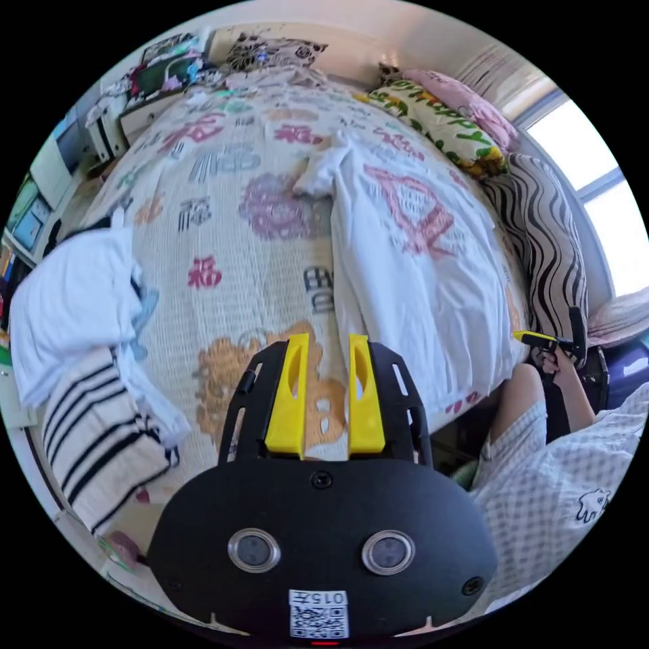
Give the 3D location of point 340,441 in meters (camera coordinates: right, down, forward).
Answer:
(0.017, 0.150, 0.236)

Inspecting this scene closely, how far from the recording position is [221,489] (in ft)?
0.131

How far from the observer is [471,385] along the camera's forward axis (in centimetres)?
33.2

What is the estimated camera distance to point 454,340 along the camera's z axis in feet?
1.072

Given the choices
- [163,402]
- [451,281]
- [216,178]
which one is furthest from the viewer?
[451,281]

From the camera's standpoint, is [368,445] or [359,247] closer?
[368,445]

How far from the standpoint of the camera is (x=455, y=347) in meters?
0.326

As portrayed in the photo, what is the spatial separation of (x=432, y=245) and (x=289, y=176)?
32.5cm

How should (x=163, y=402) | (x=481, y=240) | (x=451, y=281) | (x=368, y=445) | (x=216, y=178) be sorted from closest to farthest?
(x=368, y=445), (x=163, y=402), (x=216, y=178), (x=451, y=281), (x=481, y=240)

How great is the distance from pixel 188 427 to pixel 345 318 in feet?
0.834

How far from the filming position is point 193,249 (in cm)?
21.6

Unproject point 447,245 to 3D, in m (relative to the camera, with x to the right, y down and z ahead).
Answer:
(0.281, -0.203, 0.368)

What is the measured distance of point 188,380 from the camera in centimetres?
19.6

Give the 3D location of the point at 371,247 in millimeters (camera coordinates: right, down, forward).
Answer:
(71, -137, 286)

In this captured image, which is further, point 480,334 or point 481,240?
point 481,240

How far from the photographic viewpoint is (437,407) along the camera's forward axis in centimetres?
29.2

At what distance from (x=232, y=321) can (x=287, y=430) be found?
198mm

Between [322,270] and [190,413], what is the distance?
263mm

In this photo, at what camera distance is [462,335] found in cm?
33.4

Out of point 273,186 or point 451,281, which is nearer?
point 273,186

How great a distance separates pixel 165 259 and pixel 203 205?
0.351ft

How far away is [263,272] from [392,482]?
0.267m

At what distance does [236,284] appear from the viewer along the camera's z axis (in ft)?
0.766
